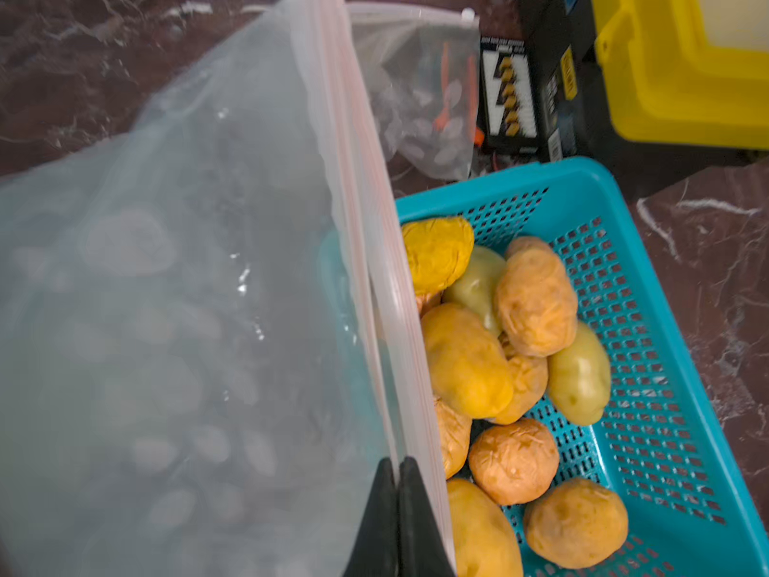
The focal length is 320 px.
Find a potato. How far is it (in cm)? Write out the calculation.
Position in the image: (578, 367)
Edges: (577, 424), (581, 322)
Apparent size = sqrt((581 - 577)^2 + (424 - 322)^2) = 102 px
Actual size ≈ 8.8 cm
Depth = focal length * actual size / apparent size = 320 * 8.8 / 102 = 27.6 cm
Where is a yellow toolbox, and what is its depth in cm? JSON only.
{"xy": [722, 73], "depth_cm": 22.1}
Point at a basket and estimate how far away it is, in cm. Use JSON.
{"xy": [655, 451], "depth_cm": 29.0}
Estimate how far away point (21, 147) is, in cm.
32.4
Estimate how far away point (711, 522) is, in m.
0.259
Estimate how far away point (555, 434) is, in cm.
33.6
